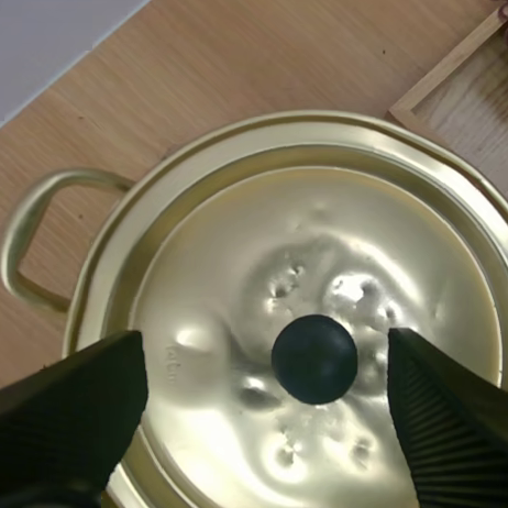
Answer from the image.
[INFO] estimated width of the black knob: 1.0 inches
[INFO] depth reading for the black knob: 4.7 inches
